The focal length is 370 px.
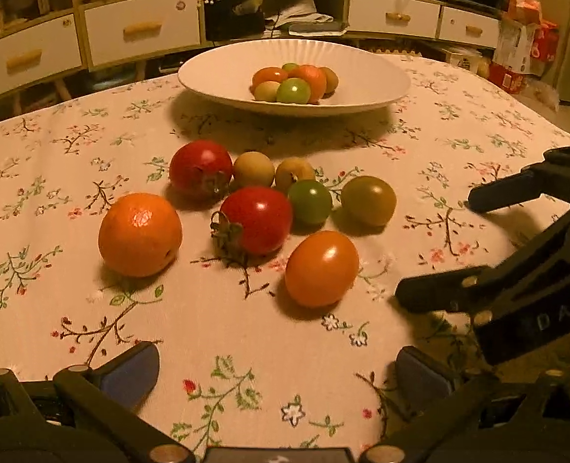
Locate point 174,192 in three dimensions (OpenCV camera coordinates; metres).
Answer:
(-0.072, -0.027, 0.232)

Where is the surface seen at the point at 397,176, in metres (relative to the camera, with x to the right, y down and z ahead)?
(0.078, -0.039, 0.247)

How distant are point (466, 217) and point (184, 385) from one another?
19.2 centimetres

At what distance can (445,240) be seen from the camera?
20.1cm

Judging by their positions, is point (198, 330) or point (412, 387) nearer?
point (412, 387)

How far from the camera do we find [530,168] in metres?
0.192

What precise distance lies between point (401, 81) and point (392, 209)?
0.571 feet

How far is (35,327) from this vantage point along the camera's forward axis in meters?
0.150

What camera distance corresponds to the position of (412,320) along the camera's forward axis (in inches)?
6.44

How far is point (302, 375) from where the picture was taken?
0.142m

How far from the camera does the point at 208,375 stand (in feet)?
0.461

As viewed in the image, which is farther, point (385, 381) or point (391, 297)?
point (391, 297)

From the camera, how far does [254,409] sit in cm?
13.0

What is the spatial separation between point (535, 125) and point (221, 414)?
0.448m

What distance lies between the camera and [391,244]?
199 millimetres

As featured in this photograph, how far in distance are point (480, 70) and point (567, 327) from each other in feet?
6.466

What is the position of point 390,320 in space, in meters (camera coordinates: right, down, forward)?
(0.050, 0.041, 0.164)

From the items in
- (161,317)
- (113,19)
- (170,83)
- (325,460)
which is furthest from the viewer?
(113,19)

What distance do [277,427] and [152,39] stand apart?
1.199m

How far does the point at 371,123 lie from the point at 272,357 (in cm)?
24.1

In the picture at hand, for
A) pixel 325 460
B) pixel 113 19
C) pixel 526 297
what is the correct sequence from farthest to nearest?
pixel 113 19 → pixel 526 297 → pixel 325 460

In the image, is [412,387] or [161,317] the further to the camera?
[161,317]

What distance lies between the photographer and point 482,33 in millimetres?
1439
